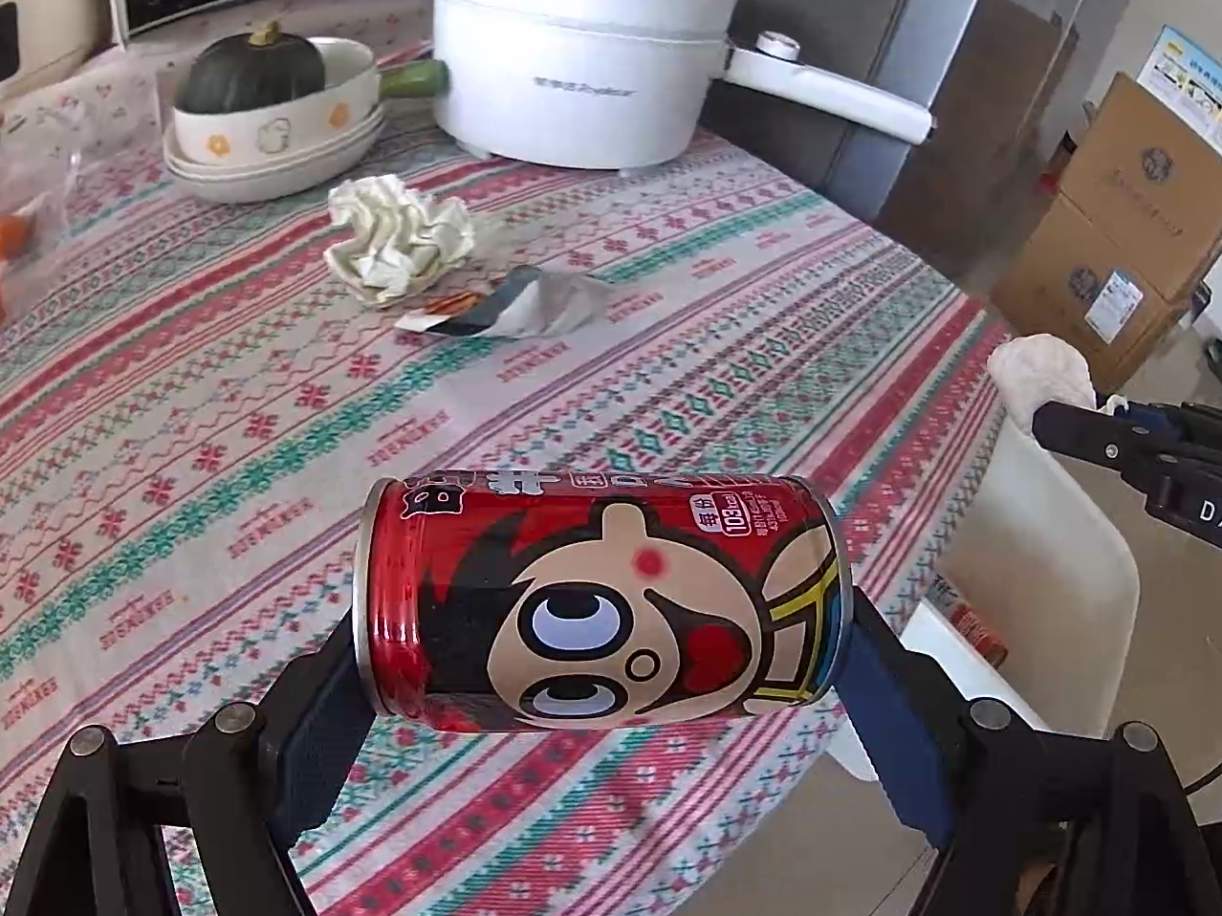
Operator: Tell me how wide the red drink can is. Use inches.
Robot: 1.8 inches
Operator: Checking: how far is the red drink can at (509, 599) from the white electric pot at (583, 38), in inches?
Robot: 13.9 inches
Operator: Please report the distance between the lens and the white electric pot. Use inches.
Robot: 12.2 inches
